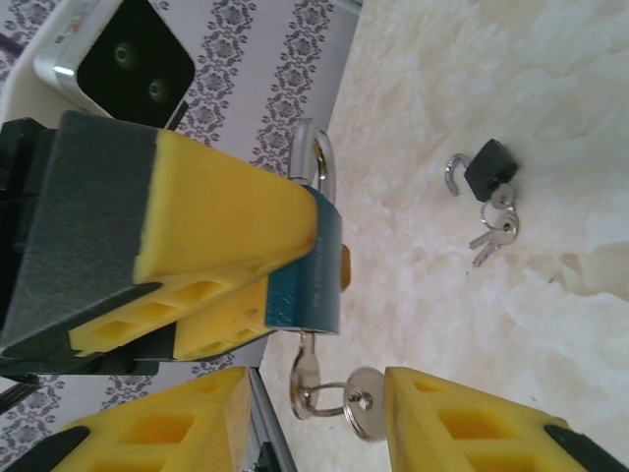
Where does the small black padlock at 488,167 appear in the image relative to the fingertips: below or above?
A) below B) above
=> B)
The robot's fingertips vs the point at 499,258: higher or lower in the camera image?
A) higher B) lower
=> B)
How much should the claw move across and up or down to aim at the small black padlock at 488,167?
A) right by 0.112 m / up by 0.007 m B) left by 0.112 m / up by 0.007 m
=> A)
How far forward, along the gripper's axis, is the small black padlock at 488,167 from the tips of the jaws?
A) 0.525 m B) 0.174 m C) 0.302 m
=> B)
